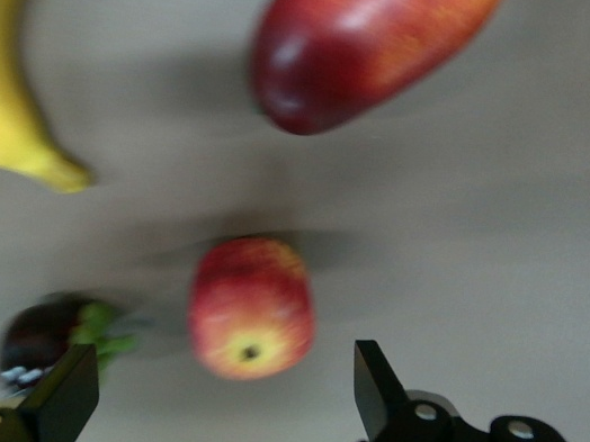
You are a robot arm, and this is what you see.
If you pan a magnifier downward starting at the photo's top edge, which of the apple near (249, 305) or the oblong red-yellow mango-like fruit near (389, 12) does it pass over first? the oblong red-yellow mango-like fruit
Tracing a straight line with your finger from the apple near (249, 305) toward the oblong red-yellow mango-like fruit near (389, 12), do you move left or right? right
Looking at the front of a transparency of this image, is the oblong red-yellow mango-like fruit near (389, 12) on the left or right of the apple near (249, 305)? right
